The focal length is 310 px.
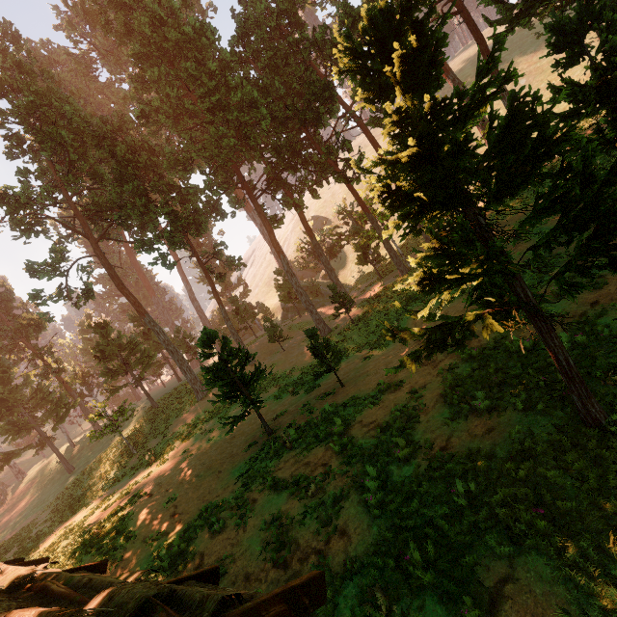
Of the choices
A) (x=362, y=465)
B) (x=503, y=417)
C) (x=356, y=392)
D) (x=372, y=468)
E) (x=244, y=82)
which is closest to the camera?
(x=503, y=417)

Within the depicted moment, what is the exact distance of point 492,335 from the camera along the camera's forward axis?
1140 centimetres

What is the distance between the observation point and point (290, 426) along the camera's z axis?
15.2 m

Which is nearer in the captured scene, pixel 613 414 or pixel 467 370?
pixel 613 414

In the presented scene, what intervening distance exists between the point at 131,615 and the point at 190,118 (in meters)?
26.2

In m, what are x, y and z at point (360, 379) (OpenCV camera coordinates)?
(2.69, 3.69, 16.06)

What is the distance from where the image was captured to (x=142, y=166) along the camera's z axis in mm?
24906

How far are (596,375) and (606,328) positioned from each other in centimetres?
241

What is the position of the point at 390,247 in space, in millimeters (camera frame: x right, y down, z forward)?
(6947, -5159, 26000)

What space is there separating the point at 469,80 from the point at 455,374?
221ft

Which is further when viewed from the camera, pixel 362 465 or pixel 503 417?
pixel 362 465

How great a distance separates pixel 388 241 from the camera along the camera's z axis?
1024 inches

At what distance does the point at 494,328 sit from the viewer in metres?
5.85

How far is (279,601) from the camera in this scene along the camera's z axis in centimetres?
314

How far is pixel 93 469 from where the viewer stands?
2862 centimetres

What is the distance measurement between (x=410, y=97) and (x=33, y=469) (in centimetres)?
5766

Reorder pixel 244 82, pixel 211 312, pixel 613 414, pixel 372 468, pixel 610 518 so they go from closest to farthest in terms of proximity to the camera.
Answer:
pixel 610 518, pixel 613 414, pixel 372 468, pixel 244 82, pixel 211 312

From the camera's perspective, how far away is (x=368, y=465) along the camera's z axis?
9008 millimetres

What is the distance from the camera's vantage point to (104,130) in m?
24.4

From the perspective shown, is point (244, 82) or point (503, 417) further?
point (244, 82)

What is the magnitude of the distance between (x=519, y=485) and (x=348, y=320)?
2011 cm

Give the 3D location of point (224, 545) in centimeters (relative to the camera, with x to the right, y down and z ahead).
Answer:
(-266, 747, 974)

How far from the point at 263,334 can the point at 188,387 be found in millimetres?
10825
